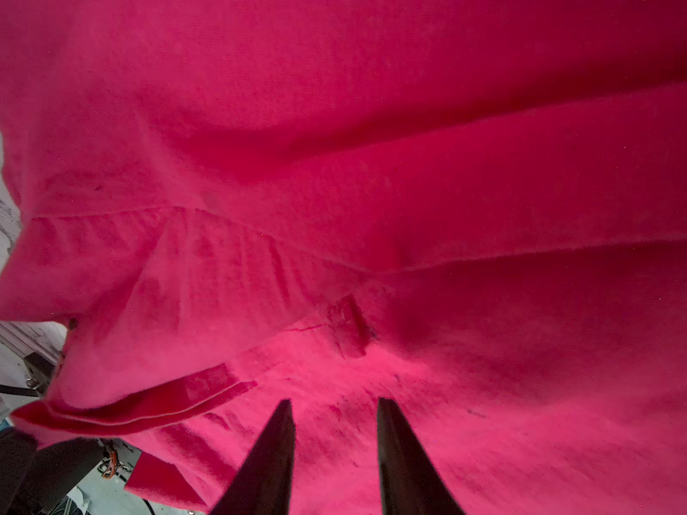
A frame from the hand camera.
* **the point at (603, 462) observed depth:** 97 mm.
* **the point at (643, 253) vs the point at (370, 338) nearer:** The point at (643, 253).
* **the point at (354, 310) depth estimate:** 107 mm.
